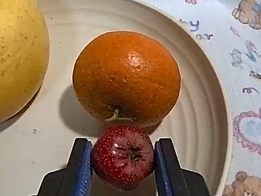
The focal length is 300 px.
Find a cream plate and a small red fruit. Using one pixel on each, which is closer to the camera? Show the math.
Cream plate: pixel (25, 180), depth ≈ 14.1 cm
Small red fruit: pixel (123, 156), depth ≈ 11.0 cm
Compare the depths: 11.0 < 14.1
Closer: small red fruit
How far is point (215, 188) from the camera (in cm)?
10.9
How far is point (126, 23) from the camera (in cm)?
19.1
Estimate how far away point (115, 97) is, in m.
0.128
